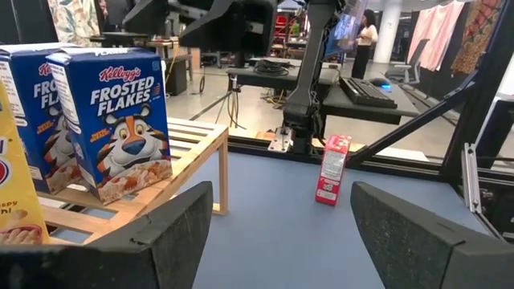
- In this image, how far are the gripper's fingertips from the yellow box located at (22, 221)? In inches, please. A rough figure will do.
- 6 in.
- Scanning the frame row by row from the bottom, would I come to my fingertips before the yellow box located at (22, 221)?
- No.
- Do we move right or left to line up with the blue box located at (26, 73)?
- Left.
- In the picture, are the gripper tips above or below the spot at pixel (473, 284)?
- The gripper tips appear above the spot at pixel (473, 284) in the picture.
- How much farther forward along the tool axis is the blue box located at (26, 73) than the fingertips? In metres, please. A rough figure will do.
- 0.10 m along the approach axis.
